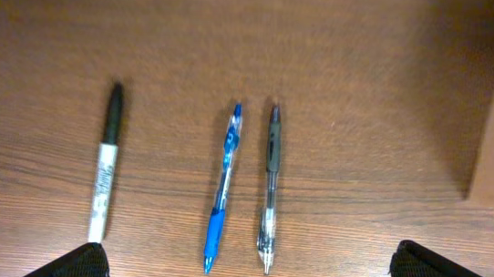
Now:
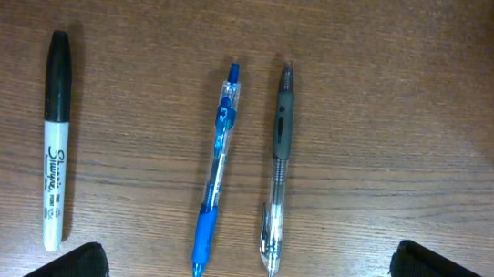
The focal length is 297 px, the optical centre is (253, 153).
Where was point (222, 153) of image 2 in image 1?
[229, 168]
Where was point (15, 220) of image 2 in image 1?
[68, 222]
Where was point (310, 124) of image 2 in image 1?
[294, 147]
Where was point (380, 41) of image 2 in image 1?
[342, 88]
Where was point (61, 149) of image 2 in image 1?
[111, 165]
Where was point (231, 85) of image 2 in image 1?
[236, 118]
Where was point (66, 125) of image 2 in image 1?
[116, 147]
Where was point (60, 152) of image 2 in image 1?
[110, 167]
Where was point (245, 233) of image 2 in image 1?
[246, 234]
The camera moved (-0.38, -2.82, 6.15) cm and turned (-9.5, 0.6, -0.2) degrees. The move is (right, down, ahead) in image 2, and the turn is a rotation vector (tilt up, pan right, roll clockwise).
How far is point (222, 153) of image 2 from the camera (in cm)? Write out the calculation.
In image 1: (229, 168)
Lens distortion: small
Corrected for the turn = (229, 168) rotated by (9.5, -0.6, 0.2) degrees = (226, 118)
Shift in y = 118 − 153 = -35 px
Pixels from centre = 118 − 153 = -35 px
Depth = (focal length × move down − pixels from centre × move ahead) / shift = (297 × (-2.82) − (-35) × 6.15) / (-35) = (-837.54 − (-215.25)) / (-35) = -622.29 / (-35) = 17.8 cm
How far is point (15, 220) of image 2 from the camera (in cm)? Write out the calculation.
In image 1: (68, 222)
Lens distortion: small
Corrected for the turn = (68, 222) rotated by (9.5, -0.6, 0.2) degrees = (68, 171)
Shift in x = 68 − 15 = 53 px
Pixels from centre = 68 − 253 = -185 px
Depth = (focal length × move right − pixels from centre × move ahead) / shift = (297 × (-0.38) − (-185) × 6.15) / 53 = (-112.86 − (-1137.75)) / 53 = 1024.89 / 53 = 19.3 cm
